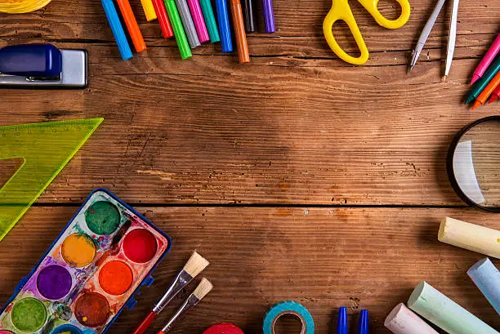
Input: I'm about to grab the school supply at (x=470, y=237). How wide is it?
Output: approximately 2.1 centimeters
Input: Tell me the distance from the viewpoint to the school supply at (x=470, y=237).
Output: approximately 69.3 centimeters
